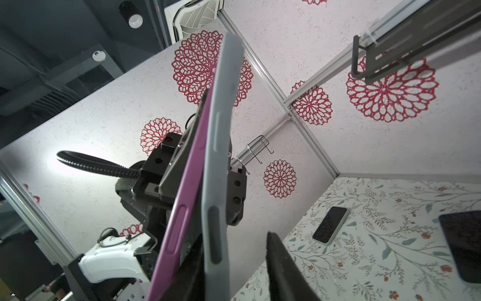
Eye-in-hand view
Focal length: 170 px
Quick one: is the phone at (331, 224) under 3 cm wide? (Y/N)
N

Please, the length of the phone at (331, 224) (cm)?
14.4 cm

